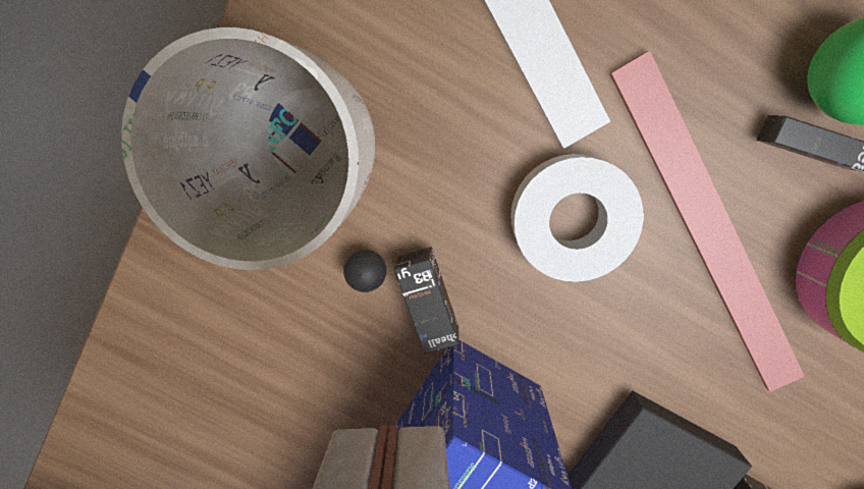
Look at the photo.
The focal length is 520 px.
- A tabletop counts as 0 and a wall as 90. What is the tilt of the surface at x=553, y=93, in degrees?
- 0 deg.
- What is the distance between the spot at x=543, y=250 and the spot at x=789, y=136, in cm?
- 13.9 centimetres.
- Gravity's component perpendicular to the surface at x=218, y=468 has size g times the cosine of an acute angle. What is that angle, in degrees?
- 0 deg.
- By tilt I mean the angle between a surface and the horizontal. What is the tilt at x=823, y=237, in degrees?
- 90 deg.
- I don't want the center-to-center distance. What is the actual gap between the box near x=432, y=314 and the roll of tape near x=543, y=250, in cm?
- 4.9 centimetres.
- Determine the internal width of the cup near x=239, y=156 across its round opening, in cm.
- 8.2 centimetres.
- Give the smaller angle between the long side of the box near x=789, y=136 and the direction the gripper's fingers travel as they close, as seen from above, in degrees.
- 18 deg.
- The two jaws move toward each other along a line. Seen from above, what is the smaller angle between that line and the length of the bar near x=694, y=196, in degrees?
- 60 deg.
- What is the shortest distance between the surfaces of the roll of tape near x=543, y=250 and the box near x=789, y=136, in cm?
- 7.2 centimetres.
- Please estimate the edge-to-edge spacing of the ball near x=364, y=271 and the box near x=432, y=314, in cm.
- 0.7 centimetres.
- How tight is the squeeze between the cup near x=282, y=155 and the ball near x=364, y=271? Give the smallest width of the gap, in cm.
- 3.3 centimetres.
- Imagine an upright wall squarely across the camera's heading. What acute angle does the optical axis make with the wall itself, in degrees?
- 16 deg.
